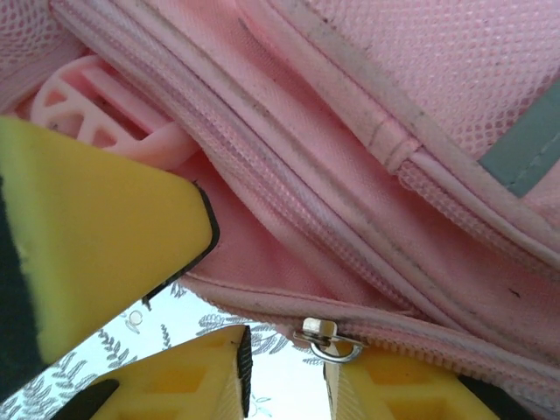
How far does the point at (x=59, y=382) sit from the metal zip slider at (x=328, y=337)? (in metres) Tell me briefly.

The distance separating the metal zip slider at (x=328, y=337) and the point at (x=59, y=382) is roughly 0.18m.

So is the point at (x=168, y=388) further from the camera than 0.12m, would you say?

No.

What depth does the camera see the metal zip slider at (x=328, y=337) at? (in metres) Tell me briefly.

The distance between the lens and the metal zip slider at (x=328, y=337) is 0.07m.

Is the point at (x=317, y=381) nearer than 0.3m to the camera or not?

Yes.

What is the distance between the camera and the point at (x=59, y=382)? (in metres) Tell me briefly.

The point at (x=59, y=382) is at a depth of 0.18m.

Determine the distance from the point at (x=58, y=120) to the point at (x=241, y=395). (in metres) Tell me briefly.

Measured in 3D, the distance from the point at (x=58, y=120) to the point at (x=241, y=395) is 0.09m.

